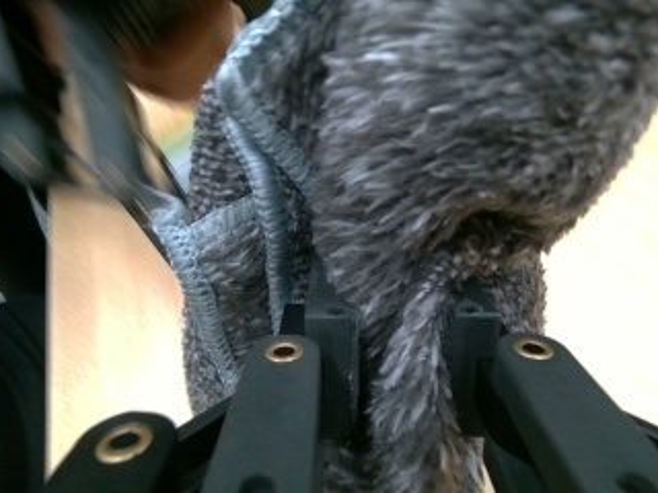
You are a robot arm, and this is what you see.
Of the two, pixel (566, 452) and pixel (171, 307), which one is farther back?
pixel (171, 307)
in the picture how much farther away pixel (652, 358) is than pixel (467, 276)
10.7 centimetres
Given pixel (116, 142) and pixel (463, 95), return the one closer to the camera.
pixel (463, 95)
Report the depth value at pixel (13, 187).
39.4 centimetres
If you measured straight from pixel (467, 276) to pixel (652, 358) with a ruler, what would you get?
16.1 centimetres
